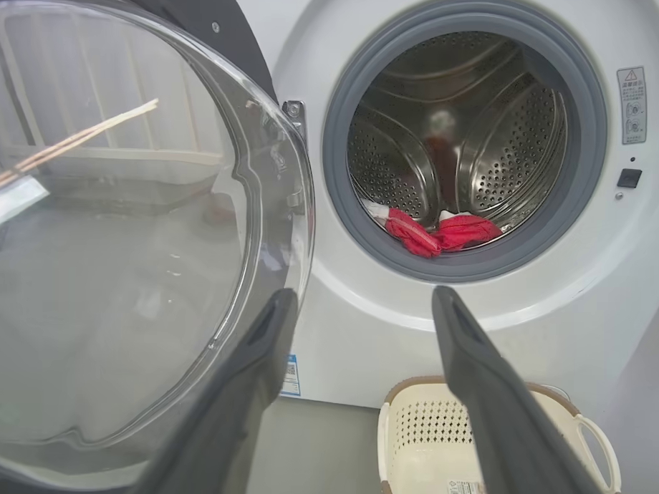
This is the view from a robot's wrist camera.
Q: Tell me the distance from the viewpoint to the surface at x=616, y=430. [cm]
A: The depth is 55.9 centimetres.
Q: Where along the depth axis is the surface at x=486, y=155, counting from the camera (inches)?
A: 25.4 inches, roughly.
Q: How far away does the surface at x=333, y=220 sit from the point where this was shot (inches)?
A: 18.6 inches or so.
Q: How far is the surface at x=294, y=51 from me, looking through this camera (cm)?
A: Maybe 37.9 centimetres.
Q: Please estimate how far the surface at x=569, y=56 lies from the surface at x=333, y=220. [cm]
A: Somewhere around 32.0 centimetres.
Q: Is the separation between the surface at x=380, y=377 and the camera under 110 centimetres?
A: Yes.
